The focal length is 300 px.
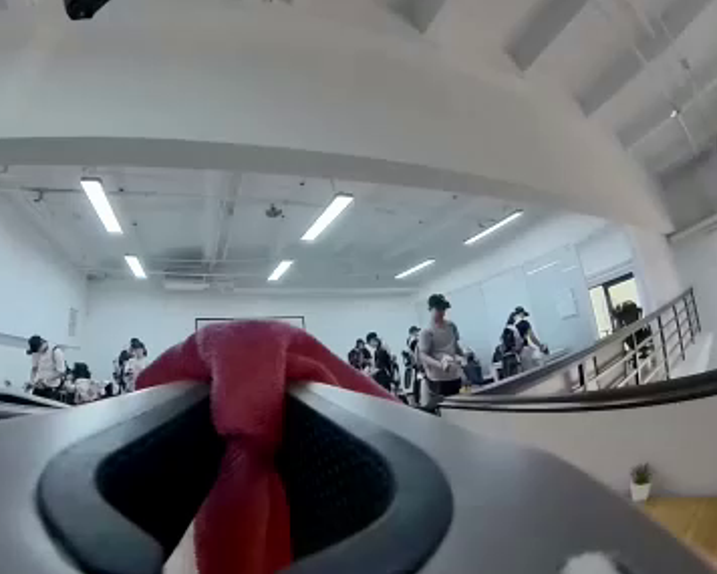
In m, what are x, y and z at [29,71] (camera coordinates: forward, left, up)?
(0.654, 1.519, 1.028)

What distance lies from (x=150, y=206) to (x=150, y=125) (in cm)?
330.1

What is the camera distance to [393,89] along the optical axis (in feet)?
5.634

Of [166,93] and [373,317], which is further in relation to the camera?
[373,317]

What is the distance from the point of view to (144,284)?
4918 mm

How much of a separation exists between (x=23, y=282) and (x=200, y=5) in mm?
4252

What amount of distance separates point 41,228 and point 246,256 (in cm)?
365.7

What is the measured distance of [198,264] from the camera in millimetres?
5163

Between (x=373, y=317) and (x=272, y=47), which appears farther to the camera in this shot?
(x=373, y=317)

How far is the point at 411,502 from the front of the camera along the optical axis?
0.221 feet

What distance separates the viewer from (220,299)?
5560 millimetres

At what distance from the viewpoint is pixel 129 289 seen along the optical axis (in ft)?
15.569

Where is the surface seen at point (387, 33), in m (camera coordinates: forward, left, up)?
(1.917, -0.355, 1.886)

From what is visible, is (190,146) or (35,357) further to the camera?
(35,357)

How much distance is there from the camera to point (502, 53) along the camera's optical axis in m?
2.778

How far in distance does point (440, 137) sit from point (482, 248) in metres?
5.270

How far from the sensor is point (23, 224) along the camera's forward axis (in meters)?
2.399

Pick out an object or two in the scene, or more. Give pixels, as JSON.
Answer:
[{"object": "cloth", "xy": [248, 508]}]
